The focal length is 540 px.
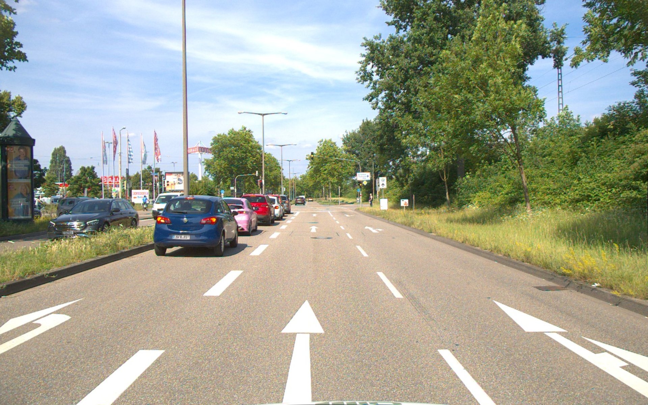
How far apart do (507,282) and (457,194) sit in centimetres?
3607

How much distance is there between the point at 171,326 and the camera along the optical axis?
632cm

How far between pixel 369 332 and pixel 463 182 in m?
38.3

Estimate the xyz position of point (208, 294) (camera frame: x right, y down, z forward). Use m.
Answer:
(-1.88, 1.41, 8.47)

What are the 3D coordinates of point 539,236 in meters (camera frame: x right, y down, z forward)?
(5.56, 0.94, 14.44)

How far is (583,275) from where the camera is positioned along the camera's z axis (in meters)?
9.41

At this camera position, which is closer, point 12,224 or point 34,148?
point 12,224

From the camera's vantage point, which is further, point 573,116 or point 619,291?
point 573,116

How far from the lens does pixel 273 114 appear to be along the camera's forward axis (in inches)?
2344

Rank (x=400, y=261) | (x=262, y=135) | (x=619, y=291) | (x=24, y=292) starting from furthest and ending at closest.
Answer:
(x=262, y=135), (x=400, y=261), (x=24, y=292), (x=619, y=291)

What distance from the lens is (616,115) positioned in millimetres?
28512

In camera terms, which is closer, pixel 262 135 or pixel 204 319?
pixel 204 319

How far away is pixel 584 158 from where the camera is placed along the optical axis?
25784 millimetres

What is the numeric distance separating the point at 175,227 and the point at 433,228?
37.5ft

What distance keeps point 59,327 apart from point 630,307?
24.4 feet

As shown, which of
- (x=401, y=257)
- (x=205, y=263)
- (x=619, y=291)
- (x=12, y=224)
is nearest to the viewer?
(x=619, y=291)

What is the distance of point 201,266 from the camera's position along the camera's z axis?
461 inches

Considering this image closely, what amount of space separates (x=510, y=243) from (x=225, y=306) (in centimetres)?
835

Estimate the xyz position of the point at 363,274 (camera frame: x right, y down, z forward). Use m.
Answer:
(0.69, 1.43, 10.87)

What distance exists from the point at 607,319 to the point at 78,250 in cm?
1003

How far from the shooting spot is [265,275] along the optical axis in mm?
10615

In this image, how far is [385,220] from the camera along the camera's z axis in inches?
1363

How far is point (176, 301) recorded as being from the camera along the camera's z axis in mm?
7927
